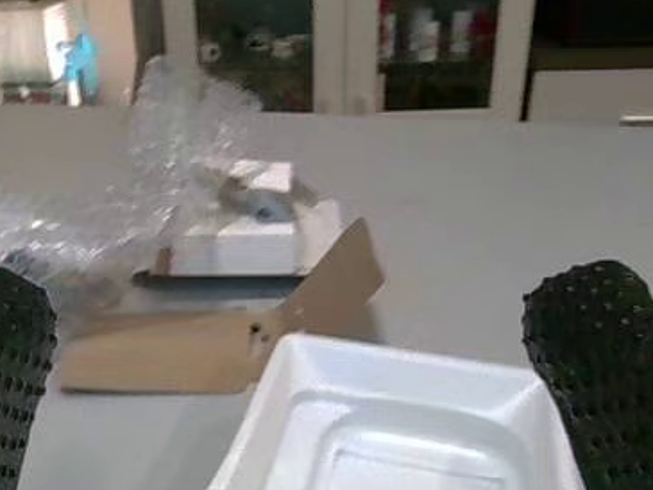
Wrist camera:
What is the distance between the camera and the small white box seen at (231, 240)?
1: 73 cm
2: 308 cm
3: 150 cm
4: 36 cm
4: 36 cm
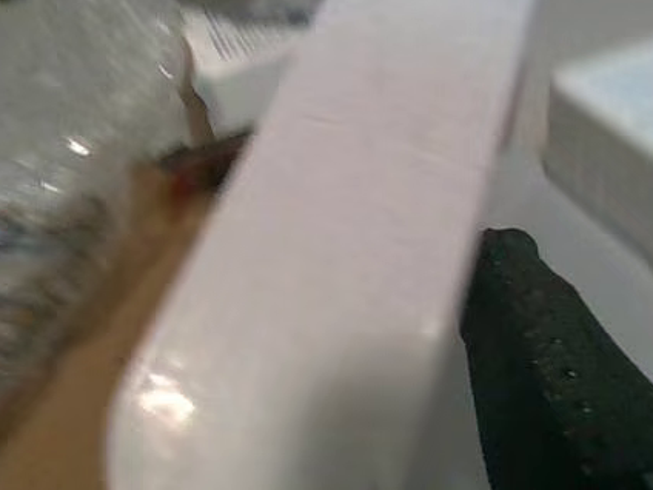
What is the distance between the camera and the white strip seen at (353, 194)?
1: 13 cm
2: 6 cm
2: 6 cm
